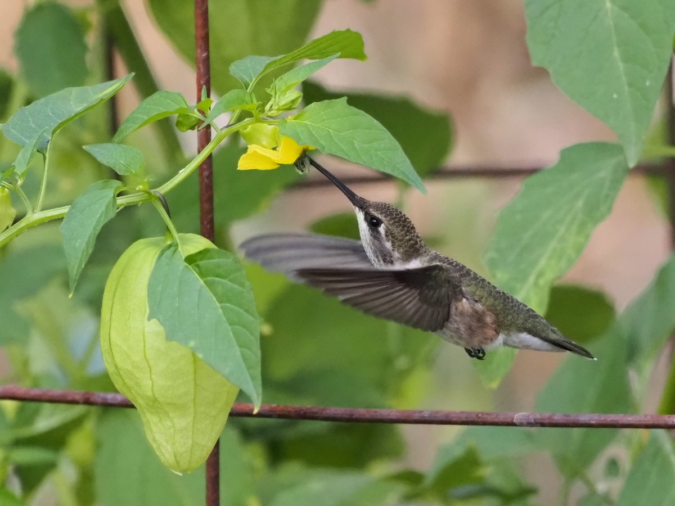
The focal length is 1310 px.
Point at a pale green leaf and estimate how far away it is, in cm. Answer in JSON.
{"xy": [210, 311], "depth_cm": 30.0}
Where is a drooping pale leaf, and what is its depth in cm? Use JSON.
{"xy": [549, 229], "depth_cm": 41.2}
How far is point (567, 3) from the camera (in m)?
0.376
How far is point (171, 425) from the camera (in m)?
0.325
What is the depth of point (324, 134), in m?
0.310
